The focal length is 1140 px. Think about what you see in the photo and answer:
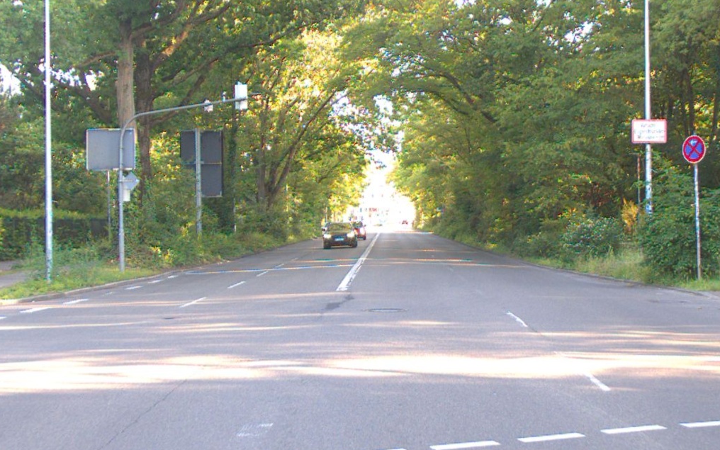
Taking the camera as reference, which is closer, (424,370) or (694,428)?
(694,428)

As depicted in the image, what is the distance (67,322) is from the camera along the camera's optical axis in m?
19.7

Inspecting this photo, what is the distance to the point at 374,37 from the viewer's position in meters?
57.8

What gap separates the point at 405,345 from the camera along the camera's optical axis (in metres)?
14.3

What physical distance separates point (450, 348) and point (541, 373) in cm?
244

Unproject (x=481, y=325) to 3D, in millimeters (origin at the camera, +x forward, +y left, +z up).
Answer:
(16697, -1777, -1409)

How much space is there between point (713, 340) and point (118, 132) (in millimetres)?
25918

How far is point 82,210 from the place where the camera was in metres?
67.1

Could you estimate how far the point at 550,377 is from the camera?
37.5ft

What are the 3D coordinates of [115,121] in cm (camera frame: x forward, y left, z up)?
(4388, 924, 373)

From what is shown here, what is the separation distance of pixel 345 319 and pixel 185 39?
96.9 feet

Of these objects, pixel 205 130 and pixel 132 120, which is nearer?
pixel 132 120

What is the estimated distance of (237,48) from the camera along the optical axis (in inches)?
1748

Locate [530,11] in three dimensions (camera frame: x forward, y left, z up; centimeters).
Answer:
(5108, -765, 912)

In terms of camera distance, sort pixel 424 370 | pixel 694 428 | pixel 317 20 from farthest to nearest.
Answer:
pixel 317 20 → pixel 424 370 → pixel 694 428

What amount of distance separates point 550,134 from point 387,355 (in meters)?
30.5

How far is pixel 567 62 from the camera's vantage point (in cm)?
4380

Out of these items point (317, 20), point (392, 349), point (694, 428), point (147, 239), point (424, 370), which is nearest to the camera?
point (694, 428)

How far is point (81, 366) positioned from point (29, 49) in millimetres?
24064

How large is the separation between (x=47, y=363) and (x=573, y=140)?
28.8 m

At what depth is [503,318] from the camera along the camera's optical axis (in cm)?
1759

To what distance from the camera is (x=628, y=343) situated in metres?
14.2

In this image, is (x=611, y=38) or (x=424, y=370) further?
(x=611, y=38)
